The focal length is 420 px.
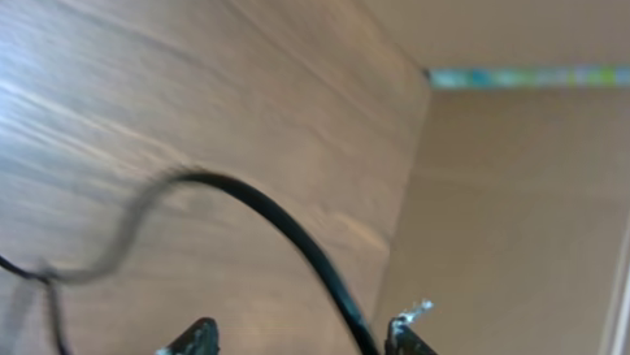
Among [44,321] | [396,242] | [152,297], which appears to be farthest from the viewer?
[396,242]

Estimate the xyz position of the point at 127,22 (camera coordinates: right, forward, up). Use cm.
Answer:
(-21.2, 47.9, 17.5)

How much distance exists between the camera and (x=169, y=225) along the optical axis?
544mm

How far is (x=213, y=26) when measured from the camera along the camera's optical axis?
0.563 meters

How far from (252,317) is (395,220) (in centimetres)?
43.0

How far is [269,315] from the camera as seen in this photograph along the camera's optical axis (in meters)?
0.700

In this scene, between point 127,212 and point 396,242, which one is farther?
point 396,242

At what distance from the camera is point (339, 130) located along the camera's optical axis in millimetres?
781

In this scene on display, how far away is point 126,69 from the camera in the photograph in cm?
48.4

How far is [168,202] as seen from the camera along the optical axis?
540 millimetres

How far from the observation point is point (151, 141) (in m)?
0.514

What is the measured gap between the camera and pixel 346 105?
78.9 cm

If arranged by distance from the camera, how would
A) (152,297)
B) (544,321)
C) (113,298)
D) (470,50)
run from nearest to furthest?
(113,298) < (152,297) < (544,321) < (470,50)

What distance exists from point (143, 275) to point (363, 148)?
18.91 inches

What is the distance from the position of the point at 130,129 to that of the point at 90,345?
0.259m

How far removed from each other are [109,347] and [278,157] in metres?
0.353

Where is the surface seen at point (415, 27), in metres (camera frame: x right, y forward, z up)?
(0.192, 0.823, 0.286)

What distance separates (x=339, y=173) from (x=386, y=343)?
70.5 centimetres

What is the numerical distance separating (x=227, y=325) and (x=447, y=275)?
475 millimetres

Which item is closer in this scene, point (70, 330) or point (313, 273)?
point (70, 330)

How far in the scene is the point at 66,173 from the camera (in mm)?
446

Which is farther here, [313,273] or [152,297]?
[313,273]

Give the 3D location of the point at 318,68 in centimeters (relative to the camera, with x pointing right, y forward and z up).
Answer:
(0.6, 72.3, 18.4)
